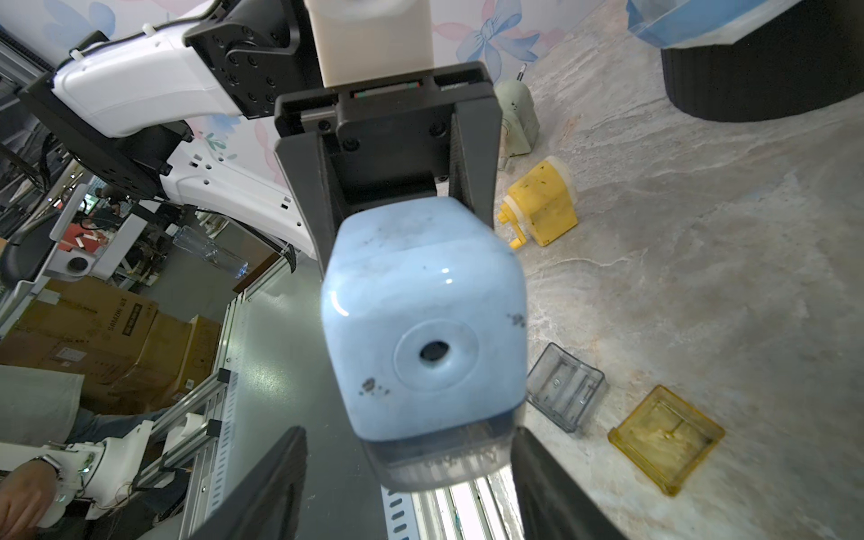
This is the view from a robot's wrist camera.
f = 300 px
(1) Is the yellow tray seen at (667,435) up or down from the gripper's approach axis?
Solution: down
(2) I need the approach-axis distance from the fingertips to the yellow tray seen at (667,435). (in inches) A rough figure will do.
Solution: 4
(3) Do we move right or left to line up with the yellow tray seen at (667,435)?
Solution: right
